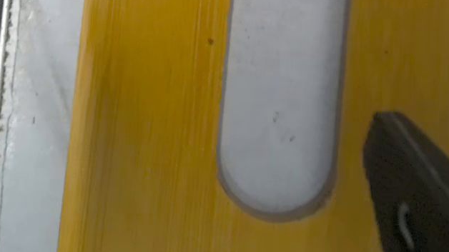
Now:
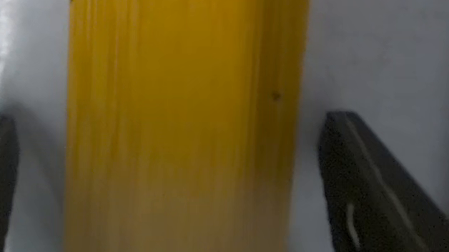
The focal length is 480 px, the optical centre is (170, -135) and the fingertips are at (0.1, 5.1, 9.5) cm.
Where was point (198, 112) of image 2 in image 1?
[162, 49]
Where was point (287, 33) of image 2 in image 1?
[217, 0]
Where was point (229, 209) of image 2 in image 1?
[179, 122]
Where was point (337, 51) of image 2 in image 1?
[251, 19]
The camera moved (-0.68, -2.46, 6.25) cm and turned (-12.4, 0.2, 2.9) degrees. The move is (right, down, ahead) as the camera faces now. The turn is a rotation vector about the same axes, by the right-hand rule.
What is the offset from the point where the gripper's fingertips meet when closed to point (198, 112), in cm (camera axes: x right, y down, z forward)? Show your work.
In image 1: (162, 49)
Lens distortion: small
Without the rotation = (162, 49) rotated by (12.4, -0.2, -2.9) degrees = (167, -62)
Shift in y = -62 - 112 = -174 px
Pixels from centre = -62 - (-135) = 73 px
Depth = (focal length × move down - pixels from centre × move ahead) / shift = (480 × (-2.46) - 73 × 6.25) / (-174) = (-1180.8 - 456.25) / (-174) = -1637.05 / (-174) = 9.4 cm
Right of the camera ≈ 0.6 cm
Down from the camera ≈ 4.5 cm
Offset = (right, down, depth) - fingertips = (0.6, 4.5, 9.4) - (0.1, 5.1, 9.5) = (0.5, -0.6, -0.1) cm
Is that point where the fingertips would close? yes
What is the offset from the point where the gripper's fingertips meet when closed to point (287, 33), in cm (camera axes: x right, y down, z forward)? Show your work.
In image 1: (217, 0)
Lens distortion: small
Without the rotation = (217, 0) rotated by (12.4, -0.2, -2.9) degrees = (218, -110)
Shift in y = -110 - 33 = -143 px
Pixels from centre = -110 - (-135) = 25 px
Depth = (focal length × move down - pixels from centre × move ahead) / shift = (480 × (-2.46) - 25 × 6.25) / (-143) = (-1180.8 - 156.25) / (-143) = -1337.05 / (-143) = 9.3 cm
Right of the camera ≈ 2.3 cm
Down from the camera ≈ 3.1 cm
Offset = (right, down, depth) - fingertips = (2.3, 3.1, 9.3) - (0.1, 5.1, 9.5) = (2.2, -2.0, -0.2) cm
Is that point where the fingertips would close? no
